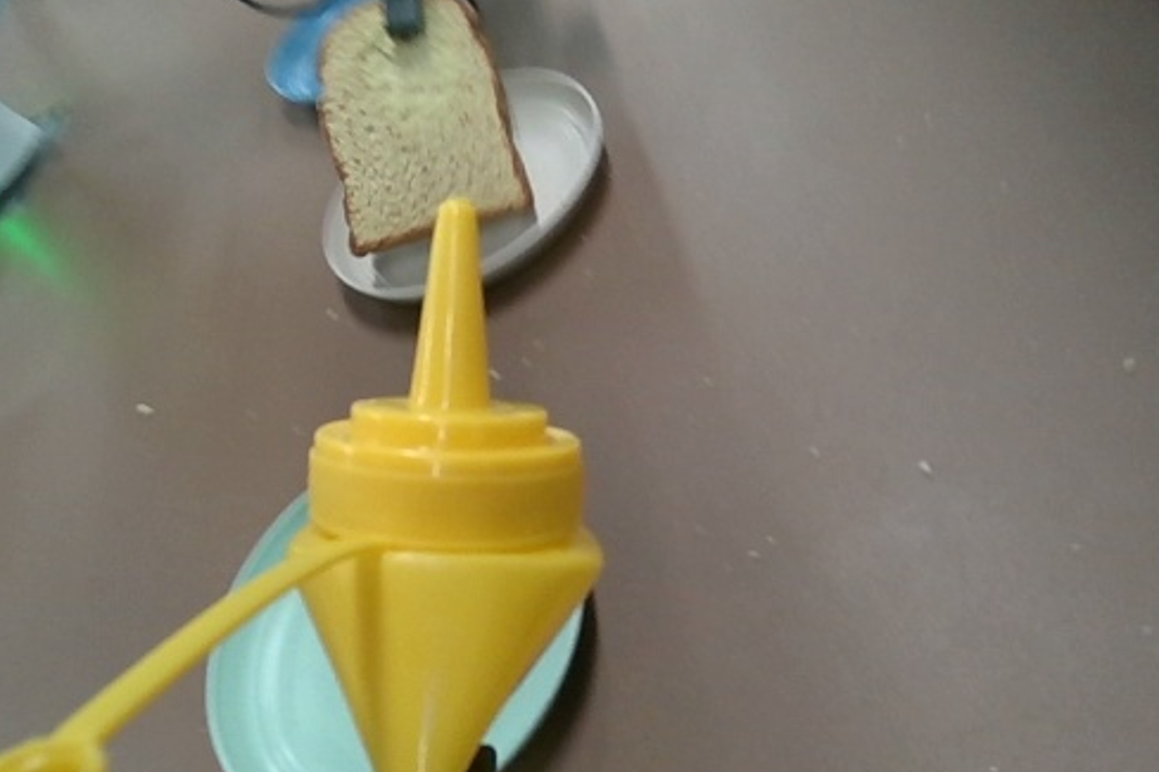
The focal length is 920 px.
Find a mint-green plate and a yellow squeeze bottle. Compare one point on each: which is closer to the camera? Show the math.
Mint-green plate: pixel (286, 739), depth ~ 42.7 cm
Yellow squeeze bottle: pixel (461, 483), depth ~ 11.6 cm
Compare the depths: 11.6 < 42.7
Closer to the camera: yellow squeeze bottle
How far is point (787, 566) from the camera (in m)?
0.38
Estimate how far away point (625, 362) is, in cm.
48.1
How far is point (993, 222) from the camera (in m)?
0.43
